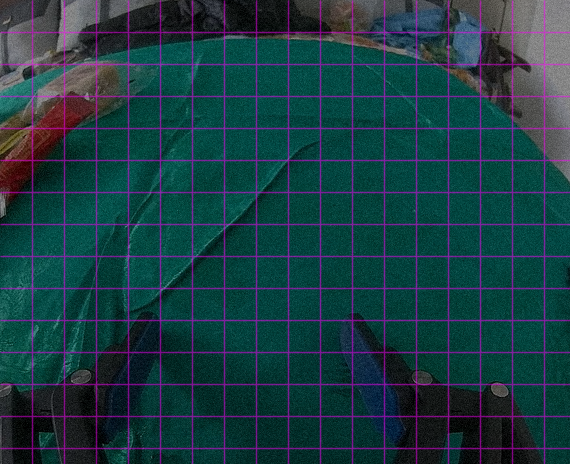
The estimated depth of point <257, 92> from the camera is 27.5 cm.
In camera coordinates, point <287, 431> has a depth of 9.2 cm.
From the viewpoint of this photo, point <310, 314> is 12.6 cm away.
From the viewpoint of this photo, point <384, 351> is 8.7 cm away.
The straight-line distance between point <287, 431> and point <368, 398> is 3.5 cm.
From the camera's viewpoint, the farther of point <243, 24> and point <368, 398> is point <243, 24>.
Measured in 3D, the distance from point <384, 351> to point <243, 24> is 96.8 cm.
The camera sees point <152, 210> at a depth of 15.7 cm.
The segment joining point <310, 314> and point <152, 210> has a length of 10.5 cm.
